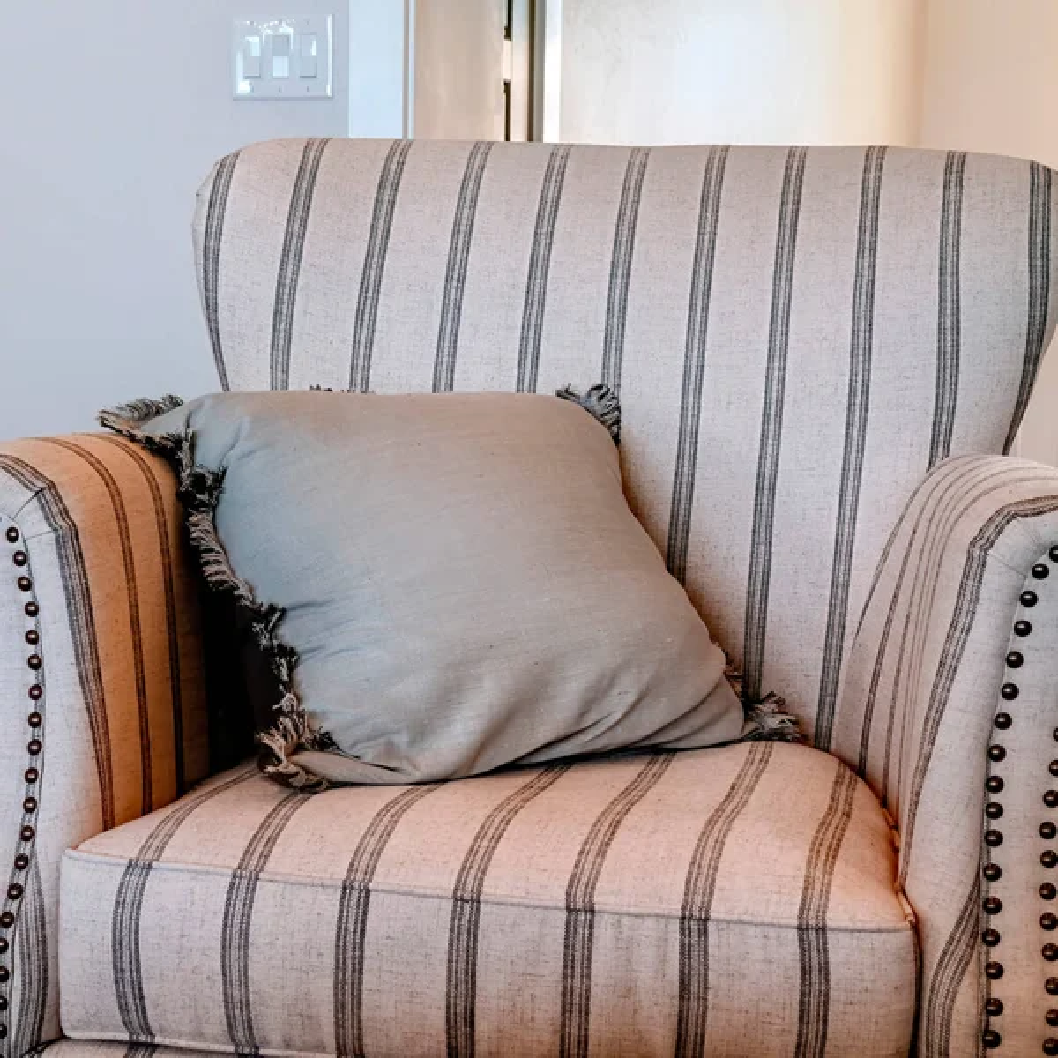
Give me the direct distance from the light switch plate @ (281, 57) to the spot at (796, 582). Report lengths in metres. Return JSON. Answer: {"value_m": 1.21}
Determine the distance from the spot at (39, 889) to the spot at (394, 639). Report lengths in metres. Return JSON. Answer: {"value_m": 0.39}
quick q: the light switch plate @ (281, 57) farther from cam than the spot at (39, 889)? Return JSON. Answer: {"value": true}
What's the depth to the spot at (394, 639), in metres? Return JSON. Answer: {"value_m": 2.00}
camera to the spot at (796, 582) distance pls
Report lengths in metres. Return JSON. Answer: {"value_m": 2.29}
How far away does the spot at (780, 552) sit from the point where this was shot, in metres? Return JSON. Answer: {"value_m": 2.30}
